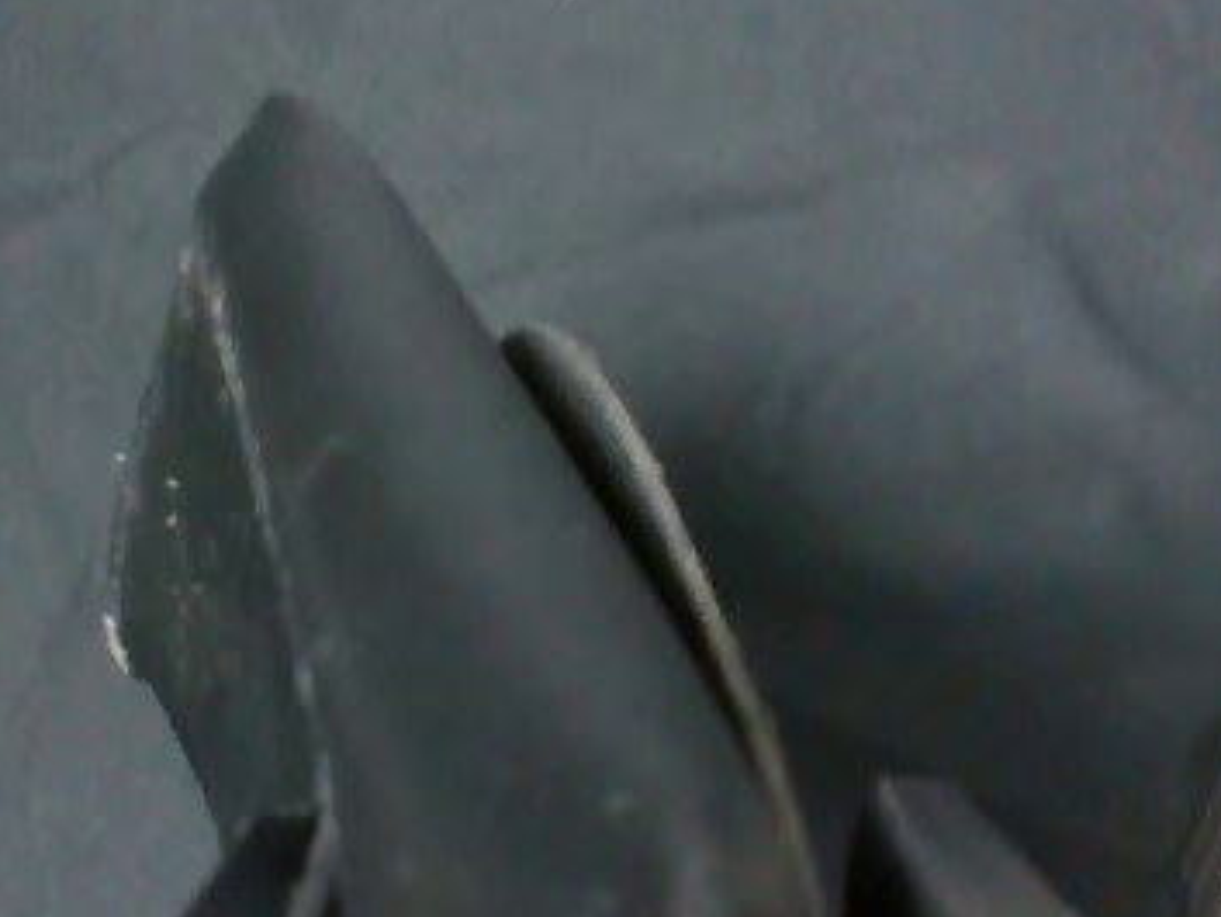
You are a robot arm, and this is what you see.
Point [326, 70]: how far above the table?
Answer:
0.0 centimeters
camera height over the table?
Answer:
36.5 centimeters
